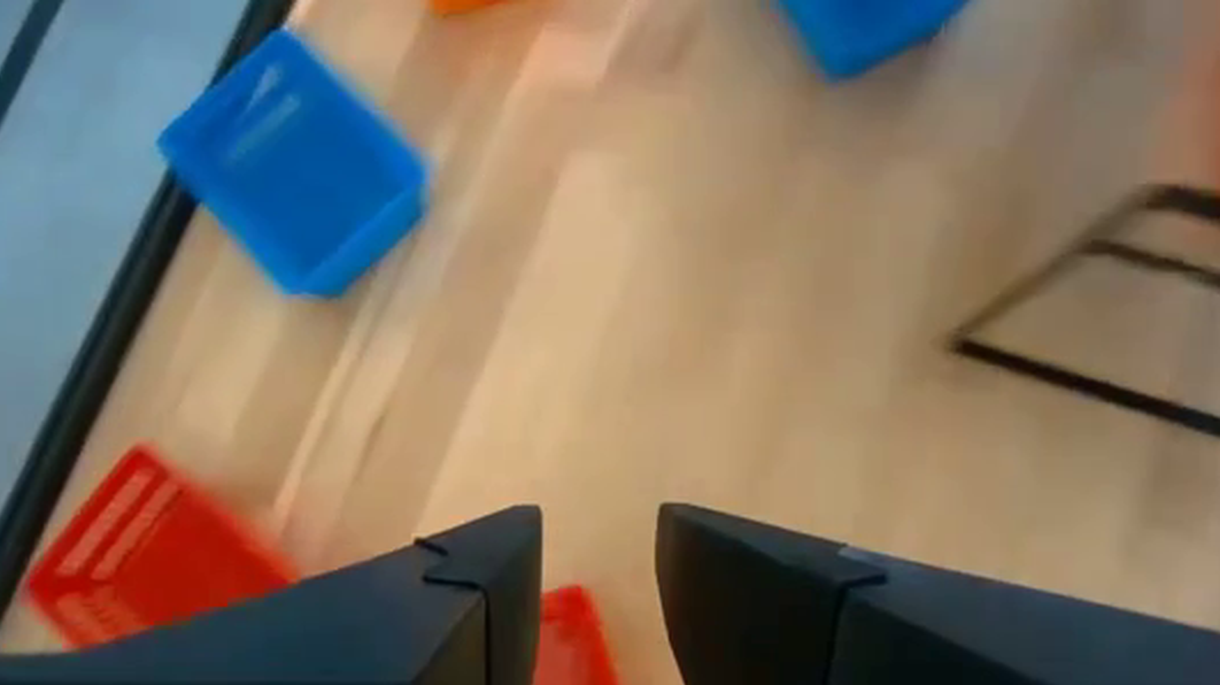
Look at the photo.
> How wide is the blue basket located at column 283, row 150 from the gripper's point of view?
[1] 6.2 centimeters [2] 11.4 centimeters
[2]
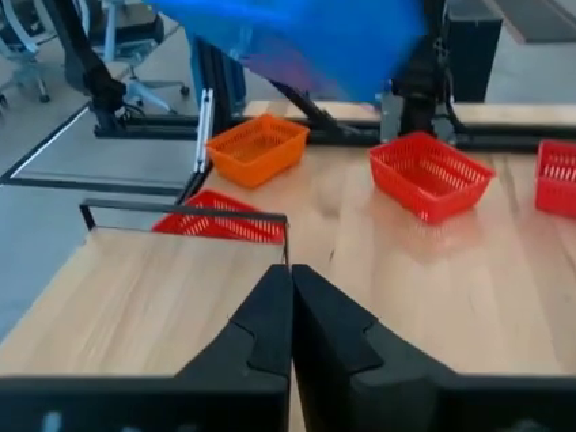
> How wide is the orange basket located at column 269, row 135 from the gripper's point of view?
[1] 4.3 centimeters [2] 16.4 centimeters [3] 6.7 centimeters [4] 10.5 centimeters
[2]
